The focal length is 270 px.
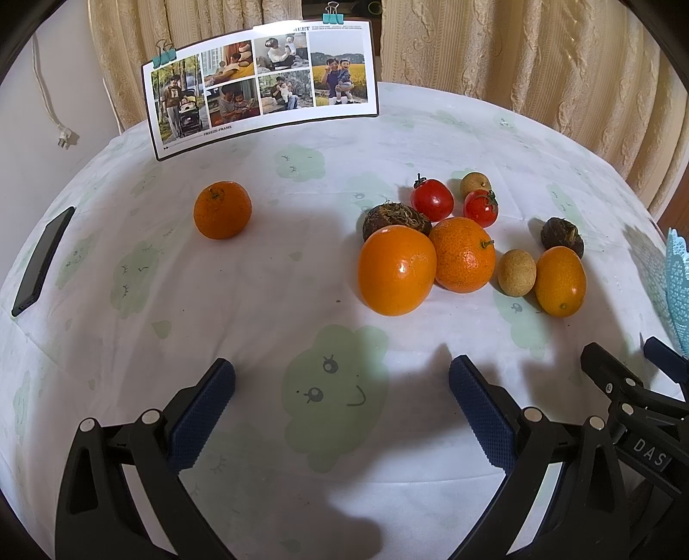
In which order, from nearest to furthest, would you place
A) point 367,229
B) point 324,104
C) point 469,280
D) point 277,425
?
point 277,425, point 469,280, point 367,229, point 324,104

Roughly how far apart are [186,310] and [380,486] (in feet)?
0.429

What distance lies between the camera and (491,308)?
12.9 cm

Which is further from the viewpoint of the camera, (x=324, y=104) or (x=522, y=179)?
(x=324, y=104)

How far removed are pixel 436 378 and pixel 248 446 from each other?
88 millimetres

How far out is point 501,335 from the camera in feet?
0.393

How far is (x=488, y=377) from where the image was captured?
0.108 metres

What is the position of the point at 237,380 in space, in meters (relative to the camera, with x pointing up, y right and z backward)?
(-0.044, -0.047, -0.109)

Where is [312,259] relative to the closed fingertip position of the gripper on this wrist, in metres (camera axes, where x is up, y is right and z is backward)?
(0.049, -0.016, -0.019)

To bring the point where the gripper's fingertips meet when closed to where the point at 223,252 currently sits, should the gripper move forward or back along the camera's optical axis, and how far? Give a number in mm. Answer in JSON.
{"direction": "forward", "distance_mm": 24}

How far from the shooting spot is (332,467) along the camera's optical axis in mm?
88

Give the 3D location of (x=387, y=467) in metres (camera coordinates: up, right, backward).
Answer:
(-0.074, 0.018, -0.087)

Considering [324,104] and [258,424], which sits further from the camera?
[324,104]

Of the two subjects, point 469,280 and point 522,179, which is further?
point 522,179

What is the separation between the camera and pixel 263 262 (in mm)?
149

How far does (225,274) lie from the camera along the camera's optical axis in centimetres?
14.4

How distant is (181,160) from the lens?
24.6 centimetres

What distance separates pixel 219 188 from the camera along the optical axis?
14.2 cm

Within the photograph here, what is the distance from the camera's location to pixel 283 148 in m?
0.237

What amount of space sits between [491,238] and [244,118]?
0.293 meters

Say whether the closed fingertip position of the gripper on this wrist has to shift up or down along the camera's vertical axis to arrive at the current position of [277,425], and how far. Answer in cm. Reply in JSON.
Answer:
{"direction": "down", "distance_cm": 2.4}

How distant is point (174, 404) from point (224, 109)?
31.6 centimetres

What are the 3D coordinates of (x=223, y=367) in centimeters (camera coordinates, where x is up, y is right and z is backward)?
(-3.4, -4.9, -9.8)

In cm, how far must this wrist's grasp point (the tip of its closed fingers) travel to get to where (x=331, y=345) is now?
1.4

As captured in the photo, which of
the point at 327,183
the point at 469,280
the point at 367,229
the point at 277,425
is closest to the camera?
the point at 277,425

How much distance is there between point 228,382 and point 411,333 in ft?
0.283

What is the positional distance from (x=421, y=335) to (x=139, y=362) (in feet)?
0.496
